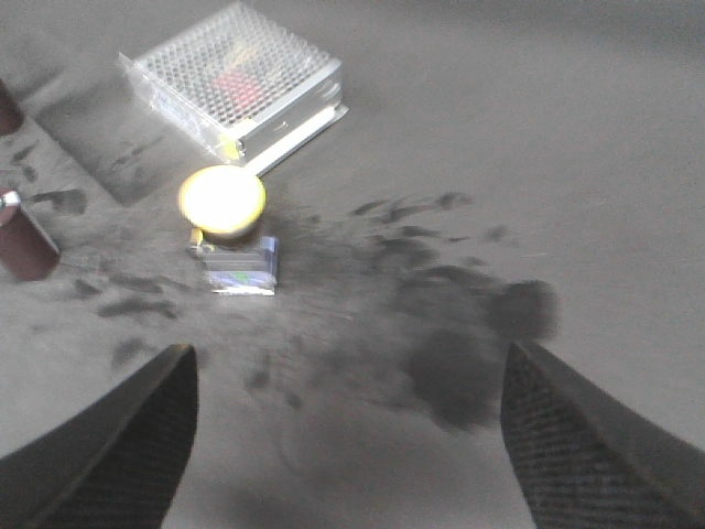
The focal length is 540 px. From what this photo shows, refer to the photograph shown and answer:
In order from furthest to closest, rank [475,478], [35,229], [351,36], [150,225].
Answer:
[351,36], [150,225], [35,229], [475,478]

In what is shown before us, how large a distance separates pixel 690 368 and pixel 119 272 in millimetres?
327

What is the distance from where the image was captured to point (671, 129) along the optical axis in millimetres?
398

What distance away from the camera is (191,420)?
113mm

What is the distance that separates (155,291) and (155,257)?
0.079 feet

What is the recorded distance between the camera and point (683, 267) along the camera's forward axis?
1.090 ft

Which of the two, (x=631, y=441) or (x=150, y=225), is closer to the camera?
(x=631, y=441)

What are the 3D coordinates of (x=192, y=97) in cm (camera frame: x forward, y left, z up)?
(35.8, 10.4, 9.8)

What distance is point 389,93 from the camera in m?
0.419

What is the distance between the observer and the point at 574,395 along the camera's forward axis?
9.3 cm

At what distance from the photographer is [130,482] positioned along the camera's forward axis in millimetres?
86

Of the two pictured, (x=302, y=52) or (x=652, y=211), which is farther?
(x=302, y=52)

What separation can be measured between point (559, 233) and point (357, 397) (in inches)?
6.56

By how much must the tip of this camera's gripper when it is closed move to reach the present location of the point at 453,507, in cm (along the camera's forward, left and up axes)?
(13.9, -4.8, -9.3)

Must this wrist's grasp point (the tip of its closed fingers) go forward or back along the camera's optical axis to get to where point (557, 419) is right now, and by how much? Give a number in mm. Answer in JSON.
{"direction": "back", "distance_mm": 26}

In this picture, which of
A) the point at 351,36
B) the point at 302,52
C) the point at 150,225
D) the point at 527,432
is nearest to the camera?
the point at 527,432

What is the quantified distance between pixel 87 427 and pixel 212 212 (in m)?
0.187

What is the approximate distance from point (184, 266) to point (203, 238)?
1.94 inches

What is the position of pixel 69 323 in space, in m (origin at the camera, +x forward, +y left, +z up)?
(0.310, 0.159, -0.043)

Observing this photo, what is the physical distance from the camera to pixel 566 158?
382mm

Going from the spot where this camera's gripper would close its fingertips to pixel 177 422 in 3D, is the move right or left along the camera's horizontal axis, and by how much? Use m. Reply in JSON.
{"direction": "left", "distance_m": 0.033}

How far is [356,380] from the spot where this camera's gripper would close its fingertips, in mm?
177

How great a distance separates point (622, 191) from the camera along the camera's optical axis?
0.365 metres

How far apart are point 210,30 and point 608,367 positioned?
0.342 meters

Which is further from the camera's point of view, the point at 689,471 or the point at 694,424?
the point at 694,424

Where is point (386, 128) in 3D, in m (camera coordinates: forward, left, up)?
(0.398, -0.025, 0.087)

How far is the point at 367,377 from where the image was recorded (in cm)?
29.3
